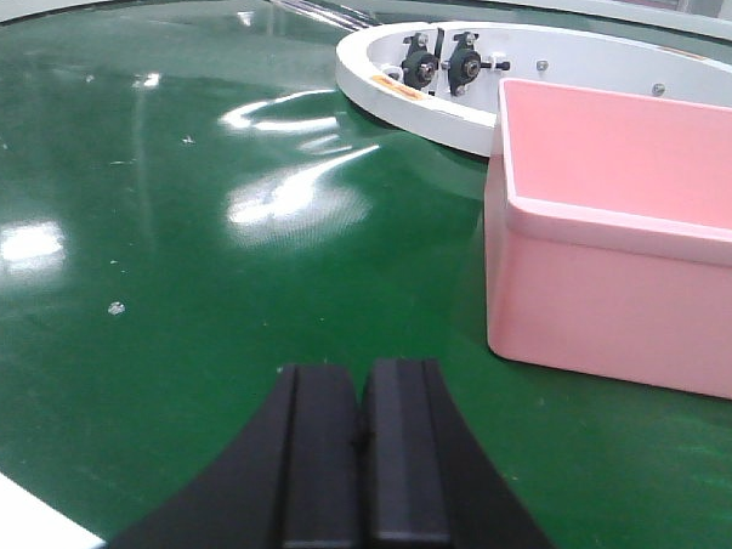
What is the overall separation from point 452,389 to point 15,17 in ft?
3.062

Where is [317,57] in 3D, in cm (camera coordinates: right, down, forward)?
(-7.3, -32.6, 89.1)

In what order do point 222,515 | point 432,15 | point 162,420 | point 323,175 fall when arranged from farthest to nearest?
point 432,15, point 323,175, point 162,420, point 222,515

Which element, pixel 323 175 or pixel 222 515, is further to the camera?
pixel 323 175

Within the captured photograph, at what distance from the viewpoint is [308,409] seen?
0.102 meters

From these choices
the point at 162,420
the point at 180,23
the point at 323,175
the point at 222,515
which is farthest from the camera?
the point at 180,23

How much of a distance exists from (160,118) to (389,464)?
0.599 m

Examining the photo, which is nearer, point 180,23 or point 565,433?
point 565,433

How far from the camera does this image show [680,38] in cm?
134.9

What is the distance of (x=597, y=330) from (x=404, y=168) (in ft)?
0.945

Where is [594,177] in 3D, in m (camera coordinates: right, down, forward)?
(0.191, -0.081, 0.504)

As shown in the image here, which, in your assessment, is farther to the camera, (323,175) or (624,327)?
(323,175)

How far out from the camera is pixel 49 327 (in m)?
0.326

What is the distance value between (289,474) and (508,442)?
0.232 meters

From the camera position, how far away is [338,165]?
558mm

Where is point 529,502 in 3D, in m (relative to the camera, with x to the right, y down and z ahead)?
(0.072, 0.100, 0.270)

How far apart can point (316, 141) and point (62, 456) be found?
0.412 m

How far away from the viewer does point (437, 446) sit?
3.65 inches

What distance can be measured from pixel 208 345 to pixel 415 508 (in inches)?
10.44

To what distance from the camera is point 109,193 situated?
0.465 metres

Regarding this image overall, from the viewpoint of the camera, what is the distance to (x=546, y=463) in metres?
0.290

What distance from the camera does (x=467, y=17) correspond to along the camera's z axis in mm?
1337

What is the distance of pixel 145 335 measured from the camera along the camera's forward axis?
0.329 m
